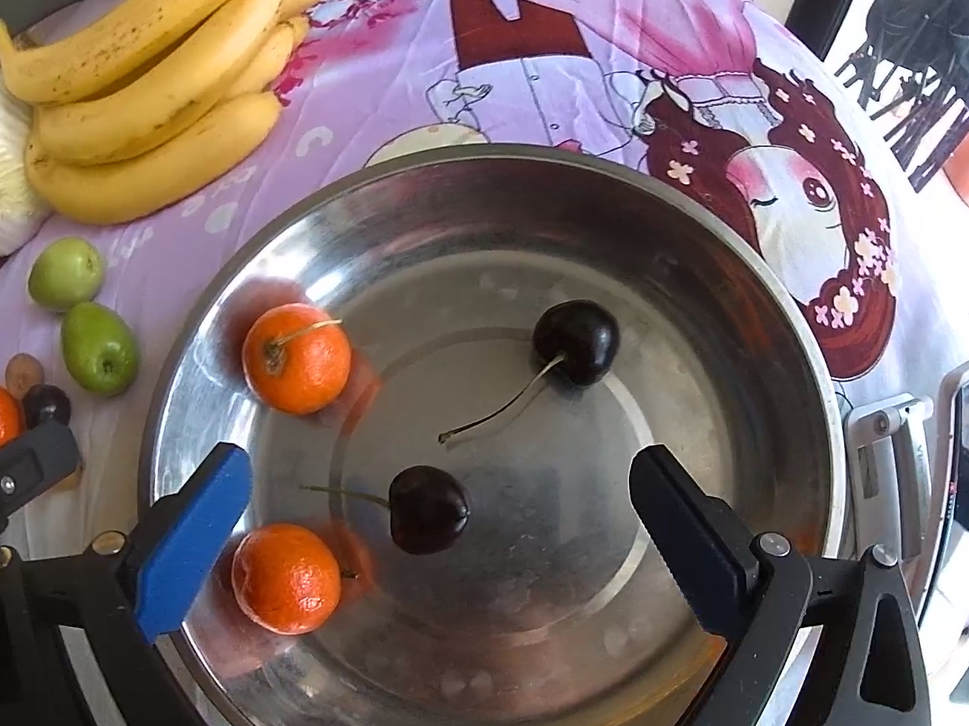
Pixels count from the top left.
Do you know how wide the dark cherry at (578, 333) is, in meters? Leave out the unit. 0.028
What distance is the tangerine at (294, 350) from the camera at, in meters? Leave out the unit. 0.138
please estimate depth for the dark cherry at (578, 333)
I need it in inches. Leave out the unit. 5.5
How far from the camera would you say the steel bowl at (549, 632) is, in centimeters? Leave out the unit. 12.1
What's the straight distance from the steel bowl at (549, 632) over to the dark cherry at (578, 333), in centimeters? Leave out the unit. 10.1
